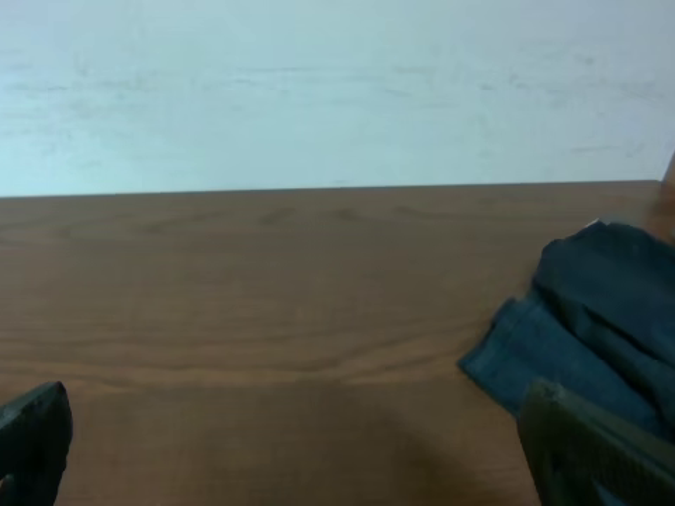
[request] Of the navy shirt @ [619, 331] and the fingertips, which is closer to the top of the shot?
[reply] the navy shirt @ [619, 331]
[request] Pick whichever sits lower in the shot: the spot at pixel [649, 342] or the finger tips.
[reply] the finger tips
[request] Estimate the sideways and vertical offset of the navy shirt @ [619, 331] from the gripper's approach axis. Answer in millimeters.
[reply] right 214 and down 100
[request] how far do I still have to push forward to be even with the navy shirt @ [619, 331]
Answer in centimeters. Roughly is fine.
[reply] 18
